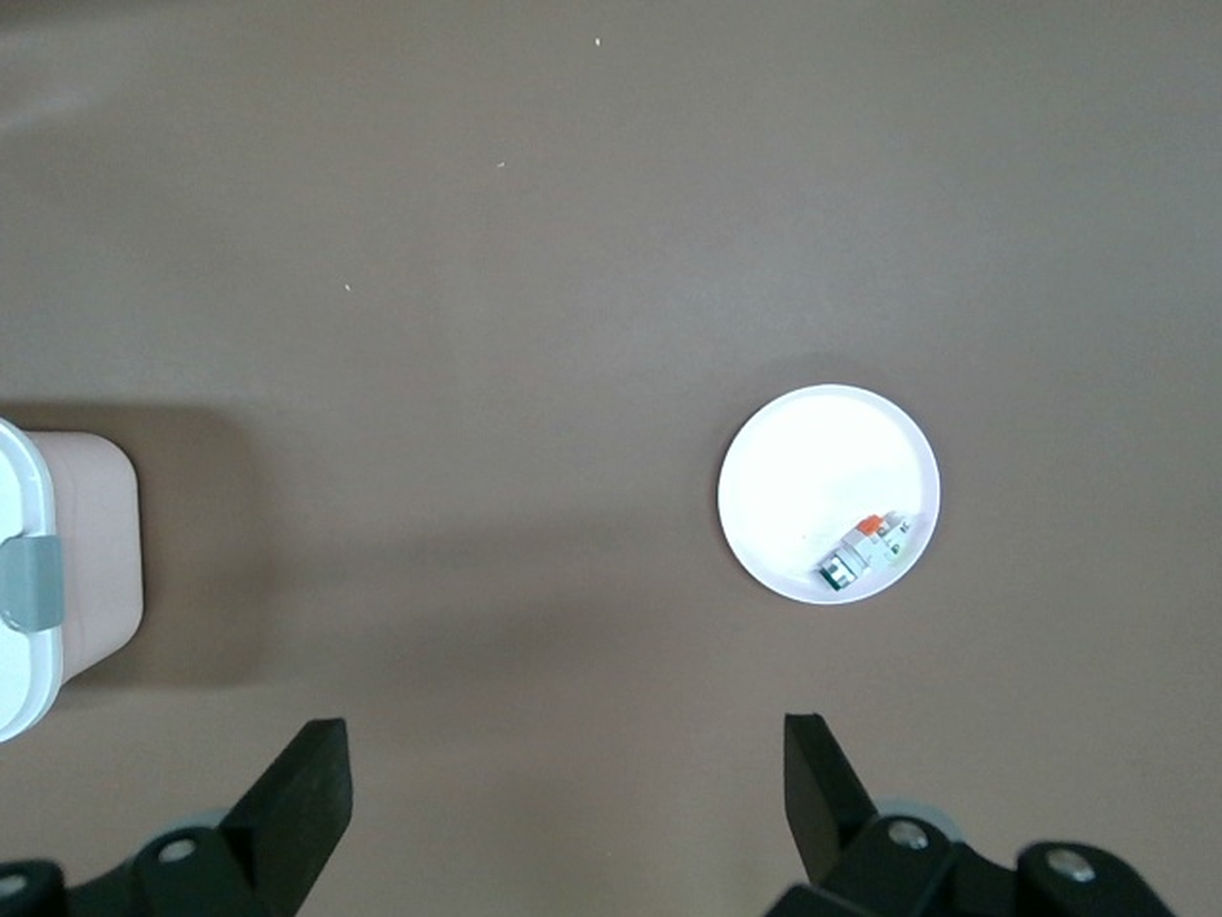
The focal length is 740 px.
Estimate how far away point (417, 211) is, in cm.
62.8
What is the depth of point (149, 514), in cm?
65.6
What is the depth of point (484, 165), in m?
0.624
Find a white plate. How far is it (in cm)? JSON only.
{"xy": [829, 457], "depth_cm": 62.6}
